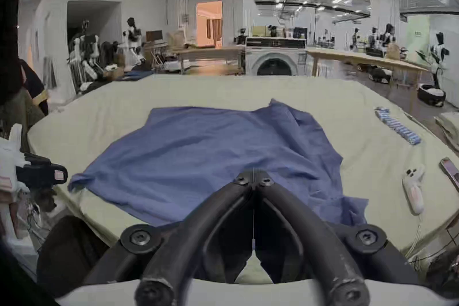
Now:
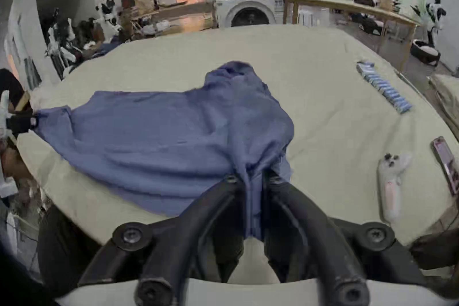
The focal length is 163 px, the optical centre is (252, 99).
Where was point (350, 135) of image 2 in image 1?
[378, 161]
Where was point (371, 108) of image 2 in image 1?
[389, 143]
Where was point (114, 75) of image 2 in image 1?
[155, 102]
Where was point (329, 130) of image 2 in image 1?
[362, 159]
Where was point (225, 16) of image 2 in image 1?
[252, 65]
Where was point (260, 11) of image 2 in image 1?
[284, 62]
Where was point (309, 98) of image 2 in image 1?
[343, 137]
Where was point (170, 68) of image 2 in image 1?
[217, 106]
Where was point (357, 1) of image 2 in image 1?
[367, 52]
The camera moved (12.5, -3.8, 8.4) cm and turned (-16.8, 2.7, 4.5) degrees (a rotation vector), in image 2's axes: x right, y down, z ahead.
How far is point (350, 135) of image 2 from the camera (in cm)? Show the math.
Same point in image 1: (378, 161)
Lens distortion: too large to triangulate
Depth by eye ≈ 29.3 cm
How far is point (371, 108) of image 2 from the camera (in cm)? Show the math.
Same point in image 1: (389, 143)
Lens distortion: too large to triangulate
Depth by eye ≈ 35.2 cm
